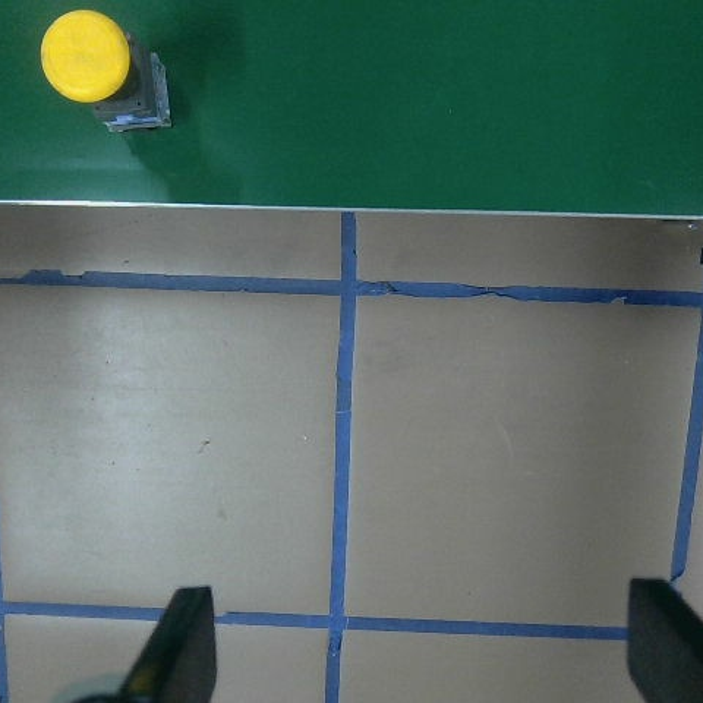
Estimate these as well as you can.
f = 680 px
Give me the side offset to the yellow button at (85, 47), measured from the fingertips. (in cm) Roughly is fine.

Left: 14 centimetres

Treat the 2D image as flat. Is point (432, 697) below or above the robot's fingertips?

Below

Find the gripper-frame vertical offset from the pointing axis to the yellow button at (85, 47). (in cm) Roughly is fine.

Up: 18 centimetres

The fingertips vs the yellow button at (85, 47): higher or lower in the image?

Lower

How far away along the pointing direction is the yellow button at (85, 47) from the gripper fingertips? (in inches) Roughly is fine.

6 inches

